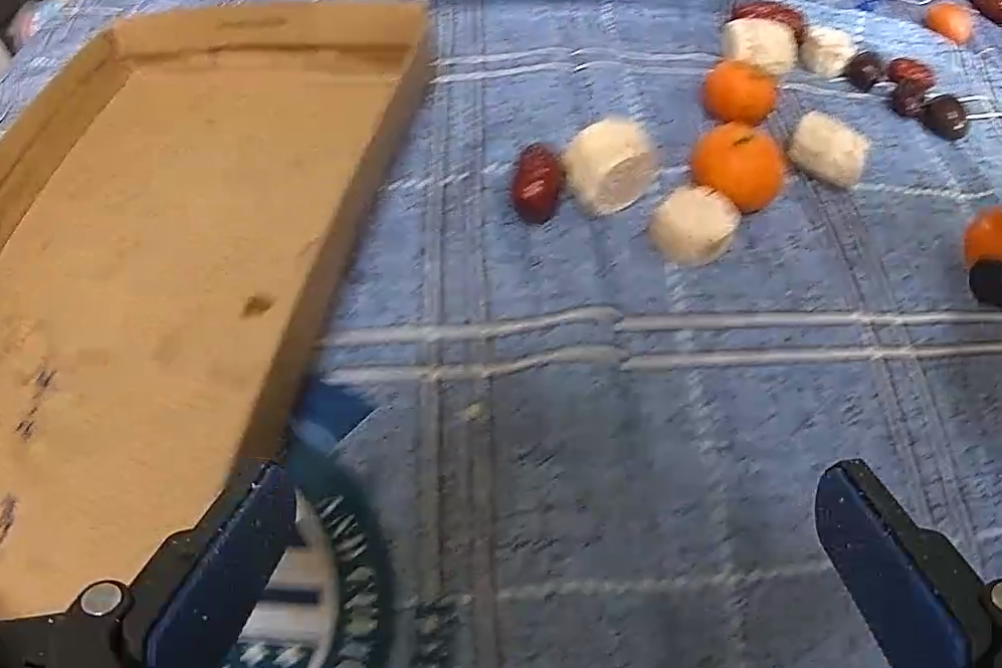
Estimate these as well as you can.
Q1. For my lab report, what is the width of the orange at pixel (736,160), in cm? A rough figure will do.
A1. 4 cm

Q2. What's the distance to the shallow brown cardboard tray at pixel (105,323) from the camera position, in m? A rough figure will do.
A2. 0.19 m

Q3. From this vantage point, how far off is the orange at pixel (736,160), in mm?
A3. 219 mm

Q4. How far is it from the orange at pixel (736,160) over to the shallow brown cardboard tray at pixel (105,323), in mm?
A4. 248 mm

